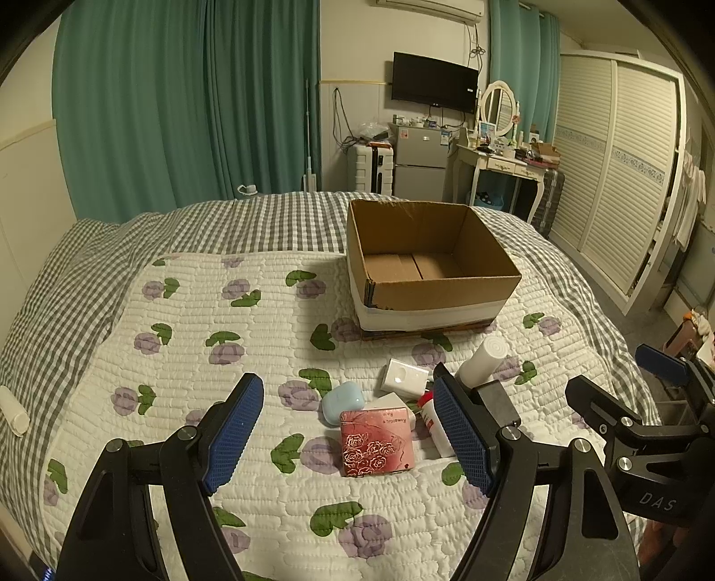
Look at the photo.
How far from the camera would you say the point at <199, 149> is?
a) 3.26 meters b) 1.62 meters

b

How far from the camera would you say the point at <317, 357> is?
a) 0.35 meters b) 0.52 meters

a

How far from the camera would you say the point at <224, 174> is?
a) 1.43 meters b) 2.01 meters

b

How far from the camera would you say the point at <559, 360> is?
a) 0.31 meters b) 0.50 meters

a

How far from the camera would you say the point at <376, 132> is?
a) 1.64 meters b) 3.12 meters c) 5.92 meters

a

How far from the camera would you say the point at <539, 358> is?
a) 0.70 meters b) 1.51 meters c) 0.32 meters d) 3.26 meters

c

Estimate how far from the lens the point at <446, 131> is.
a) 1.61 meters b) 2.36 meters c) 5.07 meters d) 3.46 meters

a

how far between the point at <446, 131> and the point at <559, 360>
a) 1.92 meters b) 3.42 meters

a

